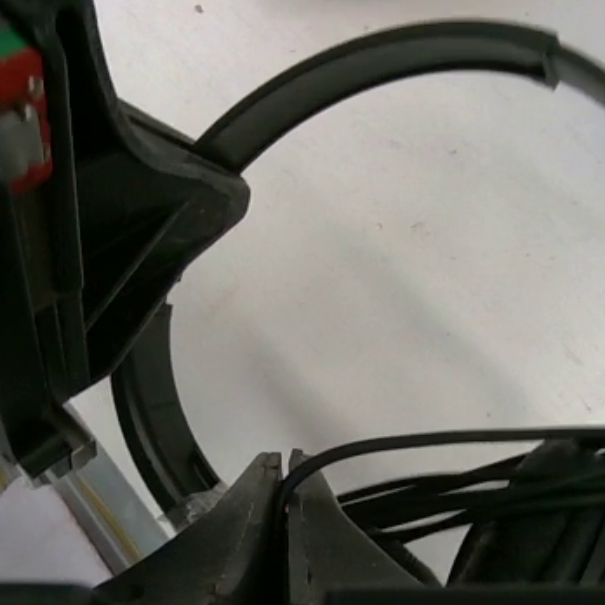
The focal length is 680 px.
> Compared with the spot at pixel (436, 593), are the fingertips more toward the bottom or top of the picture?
Top
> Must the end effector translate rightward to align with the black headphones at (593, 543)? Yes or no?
Yes
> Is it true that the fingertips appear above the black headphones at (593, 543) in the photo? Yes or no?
Yes
